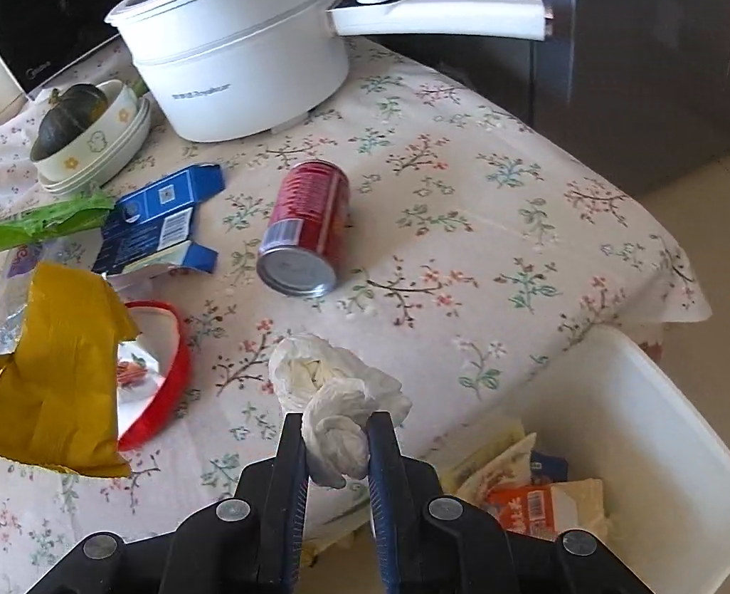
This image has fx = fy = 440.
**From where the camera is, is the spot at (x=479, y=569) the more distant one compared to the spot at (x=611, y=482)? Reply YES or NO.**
NO

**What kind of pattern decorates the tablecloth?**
It has a floral pattern of small sprigs with pinkish-red and green blossoms and leaves.

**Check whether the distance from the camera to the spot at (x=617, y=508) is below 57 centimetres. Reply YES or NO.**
YES

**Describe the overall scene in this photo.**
A black two-fingered gripper holds a crumpled white tissue at the edge of a cloth-covered table. On the table are a red can, empty packaging, a white pot with a handle, and bowls with a dark green pumpkin-like object on top. A pale bin with discarded wrappers sits beside the table.

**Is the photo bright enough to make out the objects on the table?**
Yes, the light is bright enough to see the objects on the table clearly.

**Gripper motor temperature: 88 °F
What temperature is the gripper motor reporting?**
The gripper motor is reporting 88 °F.

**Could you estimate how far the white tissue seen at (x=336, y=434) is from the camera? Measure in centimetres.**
10.9 centimetres

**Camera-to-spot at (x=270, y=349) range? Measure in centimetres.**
27.0 centimetres

